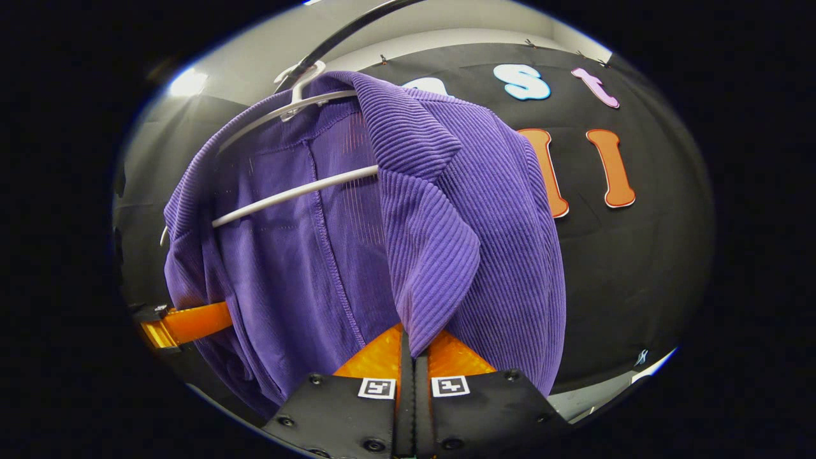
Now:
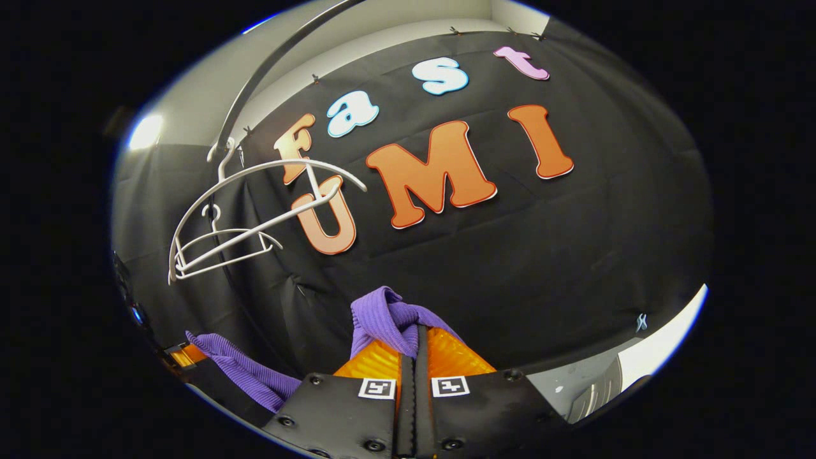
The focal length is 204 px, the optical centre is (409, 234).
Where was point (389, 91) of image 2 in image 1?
[467, 85]
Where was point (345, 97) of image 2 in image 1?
[417, 82]
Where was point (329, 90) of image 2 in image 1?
[399, 72]
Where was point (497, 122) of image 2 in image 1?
[576, 140]
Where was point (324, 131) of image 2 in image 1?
hidden
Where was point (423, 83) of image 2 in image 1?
[505, 84]
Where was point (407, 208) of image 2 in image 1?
hidden
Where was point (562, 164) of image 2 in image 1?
[626, 195]
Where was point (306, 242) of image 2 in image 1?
hidden
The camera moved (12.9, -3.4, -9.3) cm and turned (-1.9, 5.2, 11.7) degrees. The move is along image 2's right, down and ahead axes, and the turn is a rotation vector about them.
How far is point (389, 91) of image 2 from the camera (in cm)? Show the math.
Match in image 1: (467, 85)
Lens distortion: too large to triangulate
Depth ≈ 64.5 cm
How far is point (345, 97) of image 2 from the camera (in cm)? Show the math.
Match in image 1: (417, 82)
Lens distortion: too large to triangulate
Depth ≈ 69.1 cm
